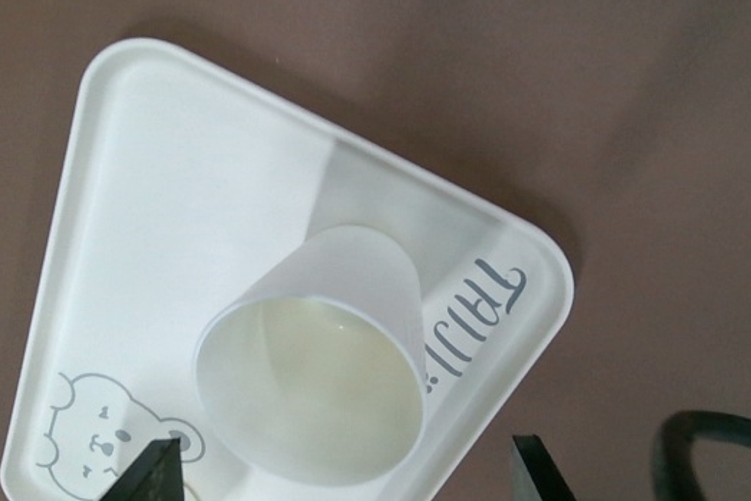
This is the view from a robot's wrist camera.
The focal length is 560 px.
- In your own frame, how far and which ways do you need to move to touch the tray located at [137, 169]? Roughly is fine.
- Left by 96 mm, up by 82 mm and forward by 91 mm
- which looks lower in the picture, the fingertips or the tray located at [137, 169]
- The fingertips
